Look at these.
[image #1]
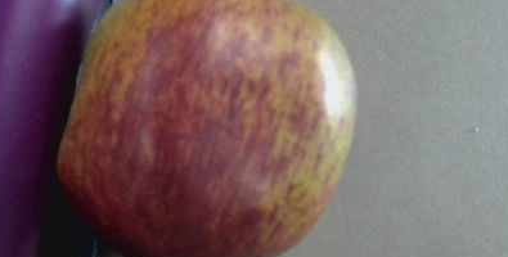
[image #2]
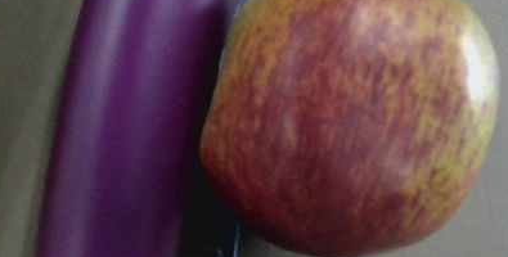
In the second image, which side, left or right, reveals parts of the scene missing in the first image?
Left.
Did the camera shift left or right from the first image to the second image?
Left.
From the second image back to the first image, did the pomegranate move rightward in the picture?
No.
